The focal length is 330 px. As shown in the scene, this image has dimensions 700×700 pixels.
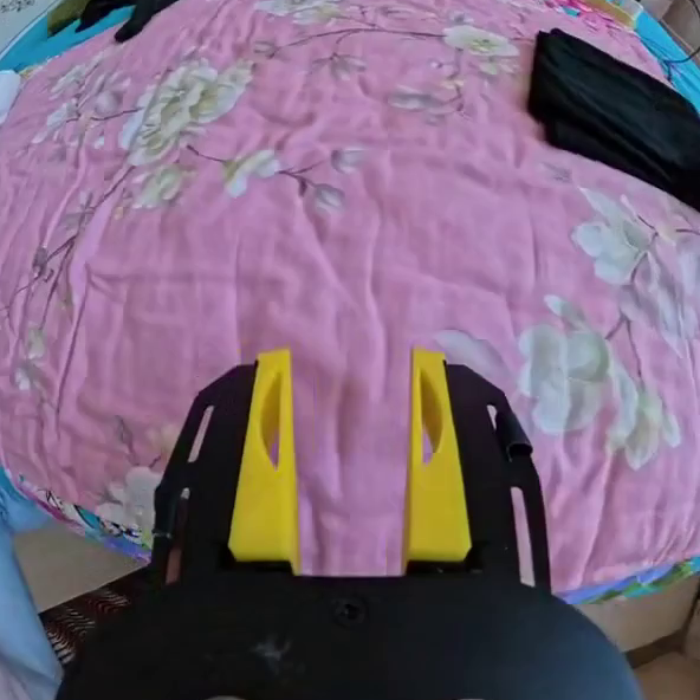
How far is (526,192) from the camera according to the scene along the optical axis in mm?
229

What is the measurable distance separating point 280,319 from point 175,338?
0.264ft

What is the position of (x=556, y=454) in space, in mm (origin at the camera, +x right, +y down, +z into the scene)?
(136, 69, 187)

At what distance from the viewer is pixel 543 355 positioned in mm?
202

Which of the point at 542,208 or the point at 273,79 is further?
the point at 273,79

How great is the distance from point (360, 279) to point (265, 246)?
0.074 meters

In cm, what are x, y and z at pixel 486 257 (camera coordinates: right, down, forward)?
(9.7, -6.6, 21.8)

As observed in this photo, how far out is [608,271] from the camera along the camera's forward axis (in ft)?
0.692

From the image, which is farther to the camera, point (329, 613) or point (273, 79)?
point (273, 79)

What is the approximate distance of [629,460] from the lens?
177 millimetres

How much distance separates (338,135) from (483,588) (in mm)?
307

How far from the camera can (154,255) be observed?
23.6 centimetres

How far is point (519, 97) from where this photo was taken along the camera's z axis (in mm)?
258

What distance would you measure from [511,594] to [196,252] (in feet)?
0.868

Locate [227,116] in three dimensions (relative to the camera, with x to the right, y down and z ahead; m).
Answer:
(-0.122, -0.231, 0.268)

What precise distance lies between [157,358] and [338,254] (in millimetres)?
150

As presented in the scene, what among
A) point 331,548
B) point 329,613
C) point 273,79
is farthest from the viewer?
point 273,79

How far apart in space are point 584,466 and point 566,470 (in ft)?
0.048

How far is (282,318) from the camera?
21.6cm

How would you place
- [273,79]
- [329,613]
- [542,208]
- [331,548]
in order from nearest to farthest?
1. [329,613]
2. [331,548]
3. [542,208]
4. [273,79]

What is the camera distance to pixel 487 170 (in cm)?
23.5

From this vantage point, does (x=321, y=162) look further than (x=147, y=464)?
Yes

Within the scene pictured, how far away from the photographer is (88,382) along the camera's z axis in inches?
8.61
